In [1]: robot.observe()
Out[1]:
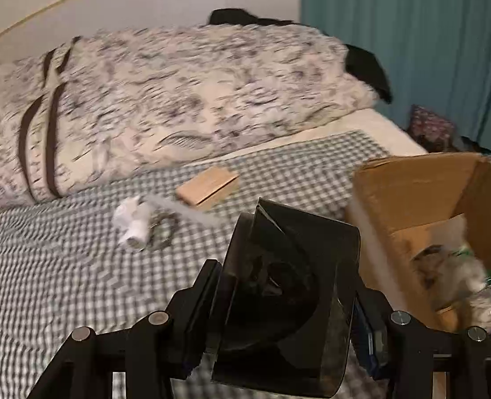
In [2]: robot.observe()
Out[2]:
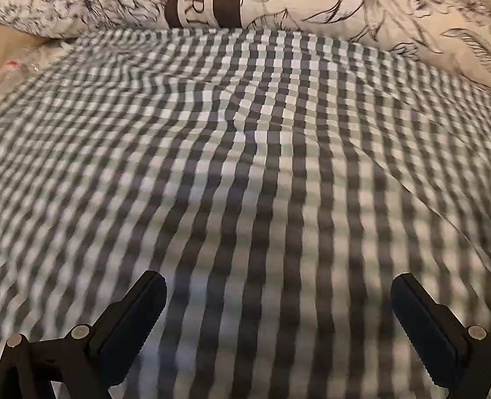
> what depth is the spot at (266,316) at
Roughly 12.5 centimeters.
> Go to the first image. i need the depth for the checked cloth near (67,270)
I'd say 40.9 centimeters.
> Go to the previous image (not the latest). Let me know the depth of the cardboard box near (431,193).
It's roughly 33.8 centimeters from the lens.
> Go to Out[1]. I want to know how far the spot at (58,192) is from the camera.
Looks like 54.2 centimeters.
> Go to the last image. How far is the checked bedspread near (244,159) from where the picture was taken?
It's roughly 18.5 centimeters from the lens.
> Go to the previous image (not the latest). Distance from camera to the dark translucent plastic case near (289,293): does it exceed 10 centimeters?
No
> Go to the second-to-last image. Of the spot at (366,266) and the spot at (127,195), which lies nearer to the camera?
The spot at (366,266), I think.
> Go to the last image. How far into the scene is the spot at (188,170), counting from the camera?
It's 18.1 centimeters away.
